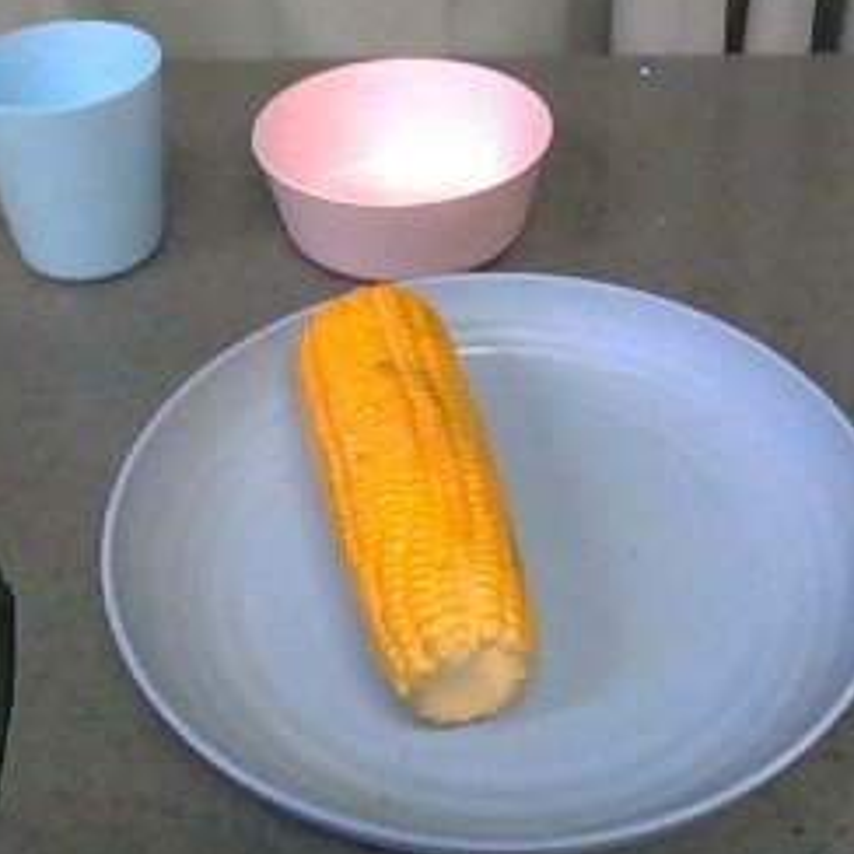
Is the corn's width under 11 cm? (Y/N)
Y
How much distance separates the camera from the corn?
37.2 cm
